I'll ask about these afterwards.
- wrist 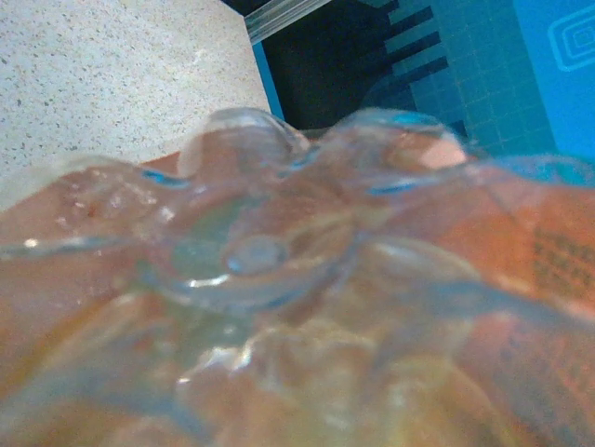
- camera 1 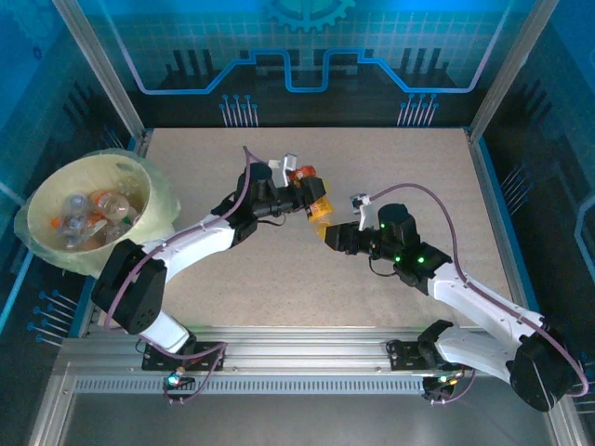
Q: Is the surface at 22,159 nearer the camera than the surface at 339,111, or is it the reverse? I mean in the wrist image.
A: The surface at 22,159
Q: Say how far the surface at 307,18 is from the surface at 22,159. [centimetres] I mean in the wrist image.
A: Roughly 57.5 centimetres
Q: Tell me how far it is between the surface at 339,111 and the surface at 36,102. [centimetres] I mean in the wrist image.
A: Roughly 49.3 centimetres
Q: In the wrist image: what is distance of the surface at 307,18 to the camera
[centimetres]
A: Roughly 67.4 centimetres
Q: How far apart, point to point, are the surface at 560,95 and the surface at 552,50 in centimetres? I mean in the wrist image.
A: Roughly 6.6 centimetres
